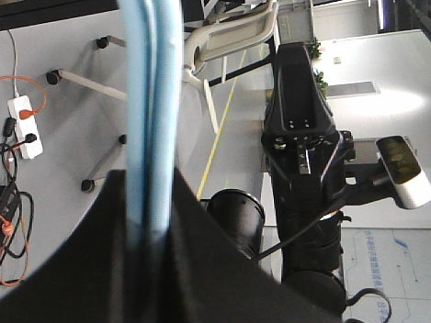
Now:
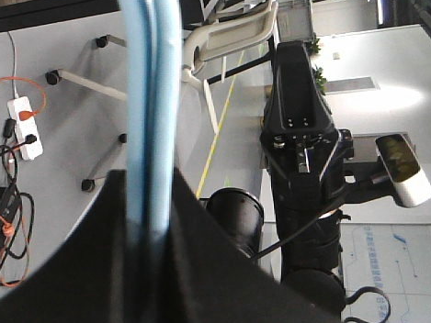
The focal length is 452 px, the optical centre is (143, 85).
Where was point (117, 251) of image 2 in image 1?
on the gripper
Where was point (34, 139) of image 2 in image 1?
[34, 138]
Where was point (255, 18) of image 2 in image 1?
[255, 19]
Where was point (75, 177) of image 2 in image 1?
[75, 177]
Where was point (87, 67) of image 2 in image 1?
[88, 67]
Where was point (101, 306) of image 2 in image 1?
on the gripper
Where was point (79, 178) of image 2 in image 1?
[79, 178]
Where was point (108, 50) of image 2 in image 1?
[109, 51]
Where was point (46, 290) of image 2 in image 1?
on the gripper
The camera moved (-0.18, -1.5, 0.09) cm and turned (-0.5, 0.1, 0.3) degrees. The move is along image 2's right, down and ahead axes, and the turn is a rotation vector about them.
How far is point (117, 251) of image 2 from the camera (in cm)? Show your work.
In image 1: it moves with the camera, so can't triangulate
Depth ~ 8.0 cm
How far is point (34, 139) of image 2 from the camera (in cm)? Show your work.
In image 1: (34, 138)
Lens distortion: small
With the camera's turn undone = (34, 138) rotated by (0.5, -0.1, -0.3) degrees = (34, 135)
Disparity in y = 135 - 139 = -4 px, too small to triangulate
Depth ~ 153.7 cm
